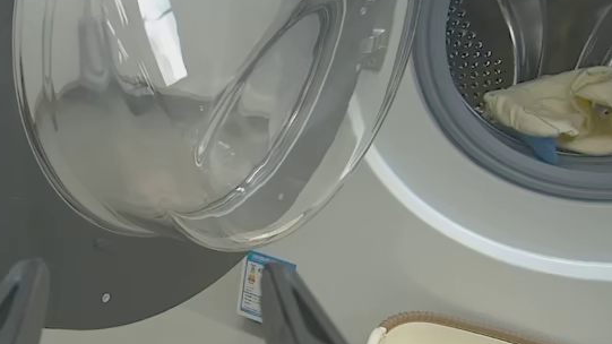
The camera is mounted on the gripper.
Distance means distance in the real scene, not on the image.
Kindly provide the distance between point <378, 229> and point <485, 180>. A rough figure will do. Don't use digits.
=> One hundred nineteen millimetres.
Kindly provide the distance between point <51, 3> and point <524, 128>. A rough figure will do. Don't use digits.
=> Five hundred seventeen millimetres.
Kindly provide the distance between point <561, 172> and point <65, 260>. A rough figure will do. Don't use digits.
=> Four hundred eighty-six millimetres.
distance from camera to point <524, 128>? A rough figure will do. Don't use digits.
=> Six hundred fifty millimetres.
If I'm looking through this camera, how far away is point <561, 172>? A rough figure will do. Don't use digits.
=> Six hundred sixteen millimetres.
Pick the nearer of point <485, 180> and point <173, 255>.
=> Point <173, 255>.
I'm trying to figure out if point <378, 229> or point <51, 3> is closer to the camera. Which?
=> Point <51, 3>.
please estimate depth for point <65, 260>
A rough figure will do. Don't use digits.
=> Three hundred forty-two millimetres.
